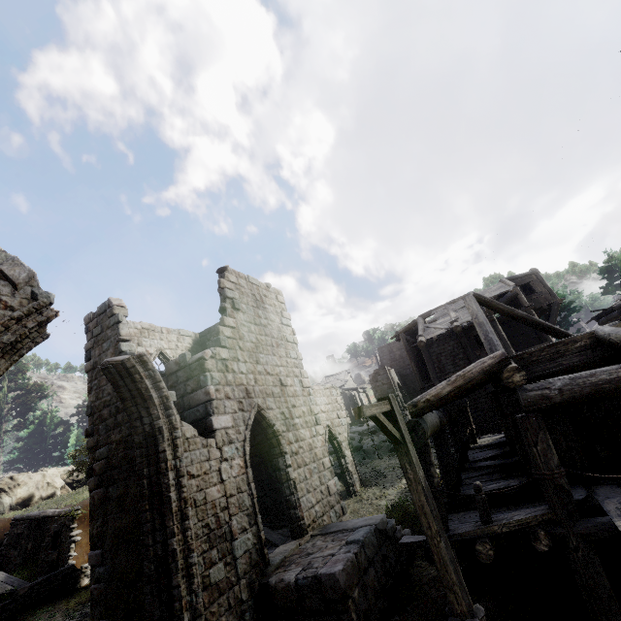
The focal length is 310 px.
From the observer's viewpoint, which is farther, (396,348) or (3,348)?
(396,348)

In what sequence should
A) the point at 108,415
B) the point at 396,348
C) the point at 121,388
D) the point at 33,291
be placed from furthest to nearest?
the point at 396,348
the point at 108,415
the point at 121,388
the point at 33,291

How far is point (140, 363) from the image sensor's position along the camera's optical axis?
7211 mm

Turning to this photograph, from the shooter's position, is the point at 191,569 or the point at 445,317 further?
the point at 445,317

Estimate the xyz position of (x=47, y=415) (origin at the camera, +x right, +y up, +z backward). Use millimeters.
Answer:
(-39585, -15819, -46656)

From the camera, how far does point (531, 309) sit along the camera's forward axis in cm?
2167

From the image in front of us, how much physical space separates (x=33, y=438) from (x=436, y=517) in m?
59.1

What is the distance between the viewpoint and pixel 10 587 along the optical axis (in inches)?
524

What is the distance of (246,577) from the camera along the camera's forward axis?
23.8 ft

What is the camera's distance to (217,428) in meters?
8.41

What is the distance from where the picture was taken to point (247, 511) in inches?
319

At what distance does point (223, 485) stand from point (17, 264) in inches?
260

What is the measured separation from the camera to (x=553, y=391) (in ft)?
19.3

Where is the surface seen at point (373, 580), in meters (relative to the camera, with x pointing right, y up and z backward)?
(1.50, -6.48, -7.44)

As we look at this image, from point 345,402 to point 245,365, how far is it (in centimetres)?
3910

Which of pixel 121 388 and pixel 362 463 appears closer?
pixel 121 388

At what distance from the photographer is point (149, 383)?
7188 millimetres

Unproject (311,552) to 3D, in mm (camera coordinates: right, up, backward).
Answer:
(38, -6390, -8195)

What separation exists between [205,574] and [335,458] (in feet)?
54.3

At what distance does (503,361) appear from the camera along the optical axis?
21.8ft

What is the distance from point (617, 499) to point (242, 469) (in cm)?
808

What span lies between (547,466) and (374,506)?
10.4 metres

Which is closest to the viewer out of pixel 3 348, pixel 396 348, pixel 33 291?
pixel 3 348
